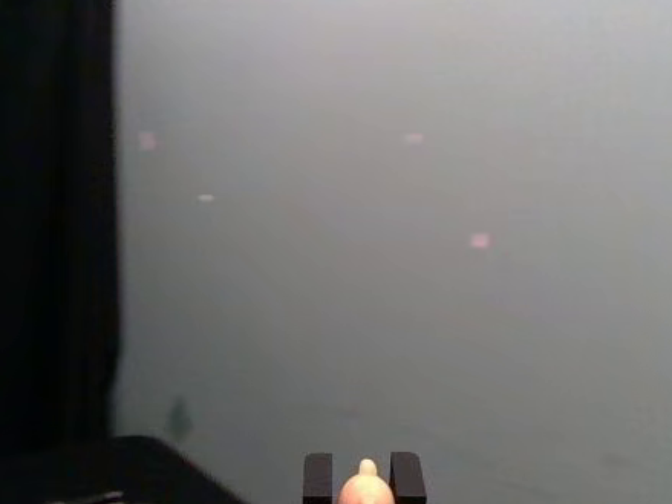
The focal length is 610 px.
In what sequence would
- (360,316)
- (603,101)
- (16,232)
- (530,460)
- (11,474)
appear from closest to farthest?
(603,101) < (530,460) < (360,316) < (11,474) < (16,232)

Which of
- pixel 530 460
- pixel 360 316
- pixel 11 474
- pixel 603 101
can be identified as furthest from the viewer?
pixel 11 474

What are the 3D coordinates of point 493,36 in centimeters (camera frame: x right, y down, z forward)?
(12.5, -17.2, 48.7)

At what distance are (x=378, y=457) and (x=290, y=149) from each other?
341 mm

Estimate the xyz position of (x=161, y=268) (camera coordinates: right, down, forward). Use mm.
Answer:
(-262, 26, 903)

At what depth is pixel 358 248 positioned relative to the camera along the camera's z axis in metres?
0.595

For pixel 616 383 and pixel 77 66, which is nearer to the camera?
pixel 616 383

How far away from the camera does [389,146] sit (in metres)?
0.568

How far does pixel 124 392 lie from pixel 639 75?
0.896 metres

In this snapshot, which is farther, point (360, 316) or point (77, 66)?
point (77, 66)

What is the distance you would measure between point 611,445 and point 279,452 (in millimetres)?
392

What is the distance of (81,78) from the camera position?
0.978 meters

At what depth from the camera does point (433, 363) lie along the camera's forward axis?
0.527 meters

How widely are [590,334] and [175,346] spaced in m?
0.616

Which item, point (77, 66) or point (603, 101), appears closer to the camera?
point (603, 101)

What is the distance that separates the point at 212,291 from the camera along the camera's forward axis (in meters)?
0.797

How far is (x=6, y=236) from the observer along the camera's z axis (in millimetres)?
950

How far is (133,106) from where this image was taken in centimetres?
97.0

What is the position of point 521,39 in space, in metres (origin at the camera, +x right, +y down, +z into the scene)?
(0.142, -0.163, 0.469)

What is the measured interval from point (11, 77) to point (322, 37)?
0.573 meters

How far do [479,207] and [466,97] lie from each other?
93mm

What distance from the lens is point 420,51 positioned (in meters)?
0.543

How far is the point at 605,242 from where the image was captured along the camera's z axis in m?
0.419
